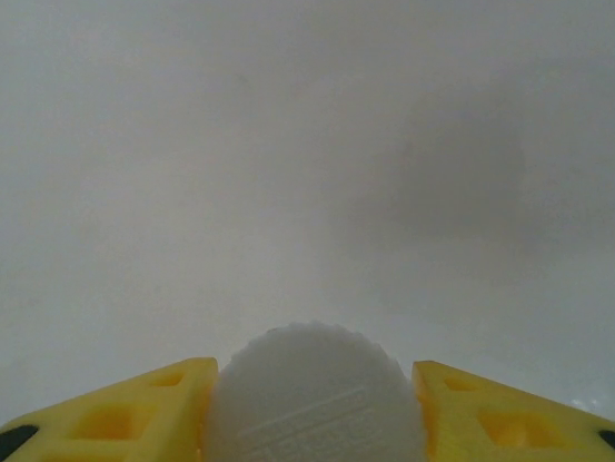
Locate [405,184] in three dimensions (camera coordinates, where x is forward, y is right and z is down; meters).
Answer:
(0.124, 0.028, -0.013)

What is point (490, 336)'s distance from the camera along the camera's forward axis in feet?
0.41

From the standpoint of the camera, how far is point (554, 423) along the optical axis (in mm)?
68

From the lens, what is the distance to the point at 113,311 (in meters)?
0.17

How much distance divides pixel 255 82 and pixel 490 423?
10.8 centimetres

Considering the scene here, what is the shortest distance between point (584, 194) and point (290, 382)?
0.09 metres

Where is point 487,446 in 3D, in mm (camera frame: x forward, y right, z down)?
(60, 25, 30)

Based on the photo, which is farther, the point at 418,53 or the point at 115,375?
the point at 115,375

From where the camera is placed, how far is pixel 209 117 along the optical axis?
13.9 cm

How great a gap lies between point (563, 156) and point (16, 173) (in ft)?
0.62

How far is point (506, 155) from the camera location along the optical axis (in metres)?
0.11

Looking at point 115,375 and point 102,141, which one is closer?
point 102,141

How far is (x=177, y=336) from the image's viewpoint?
0.16 metres

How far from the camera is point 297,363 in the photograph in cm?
7.7

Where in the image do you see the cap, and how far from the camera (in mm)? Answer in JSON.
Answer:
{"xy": [311, 410], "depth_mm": 74}

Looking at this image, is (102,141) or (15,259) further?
(15,259)

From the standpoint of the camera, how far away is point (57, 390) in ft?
0.62

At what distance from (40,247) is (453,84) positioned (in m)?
0.16
